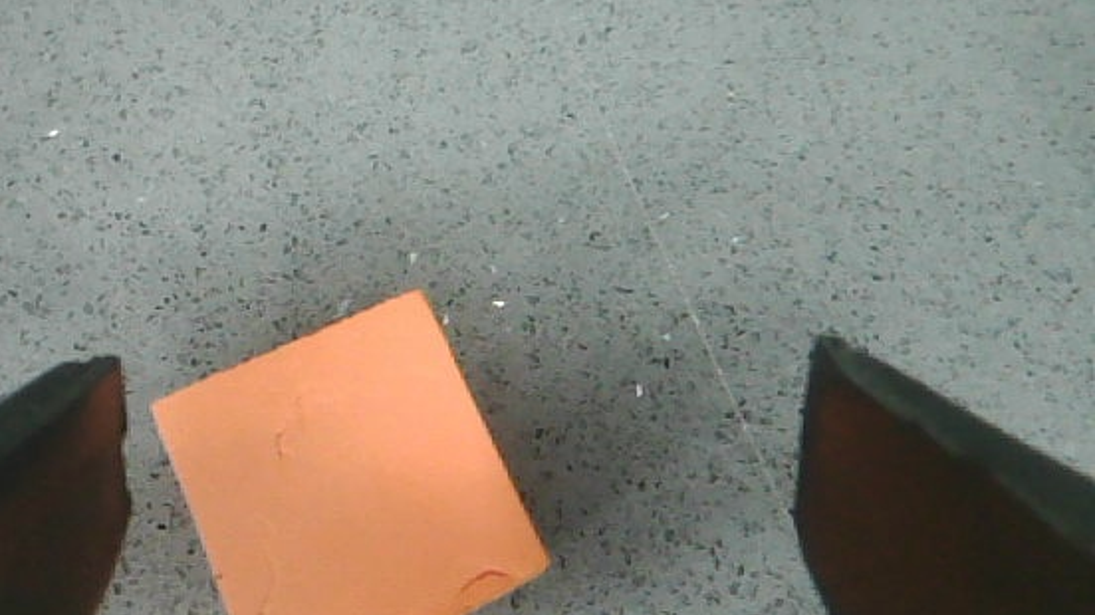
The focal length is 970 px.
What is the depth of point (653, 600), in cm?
24.5
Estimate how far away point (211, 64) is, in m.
0.29
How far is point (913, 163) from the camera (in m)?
0.31
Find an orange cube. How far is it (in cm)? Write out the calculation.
Pixel: (348, 496)
Edges: (209, 563), (488, 432)
Apparent span = sqrt((488 - 209)^2 + (563 - 432)^2) = 308 px
Real span ≈ 5.8 cm
Distance from the camera = focal length * real span / apparent span = 970 * 5.8 / 308 = 18.3 cm
